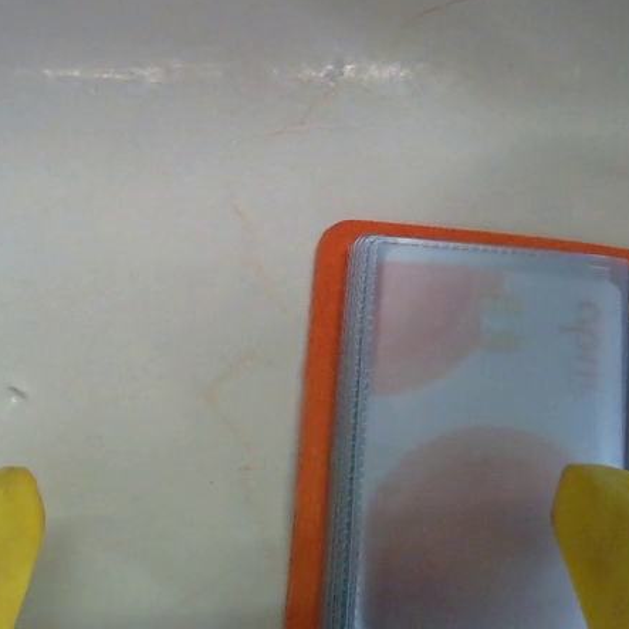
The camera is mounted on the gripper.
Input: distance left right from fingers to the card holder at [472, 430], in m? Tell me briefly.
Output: I'd say 0.038 m right.
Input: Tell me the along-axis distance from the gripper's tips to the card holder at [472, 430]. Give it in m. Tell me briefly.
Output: Approximately 0.026 m.
